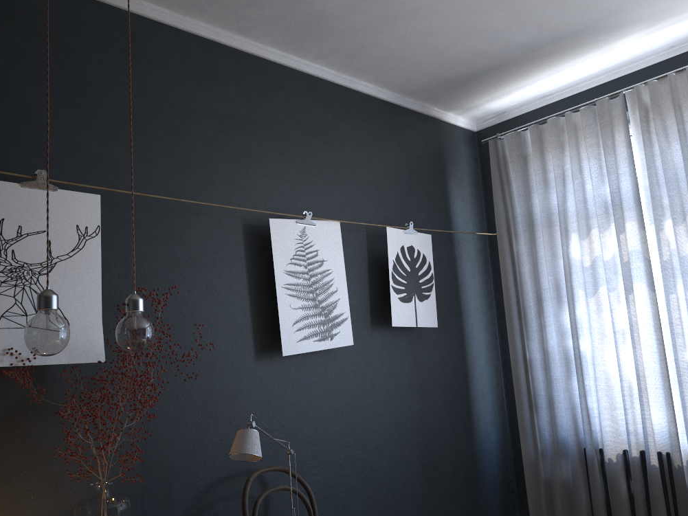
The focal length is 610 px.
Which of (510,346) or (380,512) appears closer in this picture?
(380,512)

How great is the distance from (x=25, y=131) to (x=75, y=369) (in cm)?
92

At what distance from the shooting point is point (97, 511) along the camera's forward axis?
1.95 metres

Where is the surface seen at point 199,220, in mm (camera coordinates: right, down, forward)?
(-654, -171, 2767)

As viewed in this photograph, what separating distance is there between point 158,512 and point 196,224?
121cm

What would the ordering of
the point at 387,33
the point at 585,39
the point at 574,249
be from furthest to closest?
the point at 574,249, the point at 585,39, the point at 387,33

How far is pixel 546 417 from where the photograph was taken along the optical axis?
3751 mm

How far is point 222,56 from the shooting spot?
3015mm

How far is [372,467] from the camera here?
10.6ft

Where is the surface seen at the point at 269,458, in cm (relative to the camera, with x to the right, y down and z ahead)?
(-34, 93, 280)

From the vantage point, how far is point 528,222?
3.93 meters

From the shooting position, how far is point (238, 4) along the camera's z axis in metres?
2.80

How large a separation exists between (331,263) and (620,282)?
1.72 meters

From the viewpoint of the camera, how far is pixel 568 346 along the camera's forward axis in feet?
12.2

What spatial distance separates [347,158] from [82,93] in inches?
58.5

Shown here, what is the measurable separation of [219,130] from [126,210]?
25.5 inches

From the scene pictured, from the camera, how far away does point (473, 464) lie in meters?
3.82

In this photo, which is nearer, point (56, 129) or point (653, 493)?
point (56, 129)

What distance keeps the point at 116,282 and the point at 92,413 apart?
2.06ft

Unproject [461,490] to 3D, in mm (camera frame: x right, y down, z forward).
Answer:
(717, 1421, 3695)

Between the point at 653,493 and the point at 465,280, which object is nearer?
the point at 653,493

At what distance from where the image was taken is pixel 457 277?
4.04 metres

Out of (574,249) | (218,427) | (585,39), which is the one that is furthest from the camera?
(574,249)
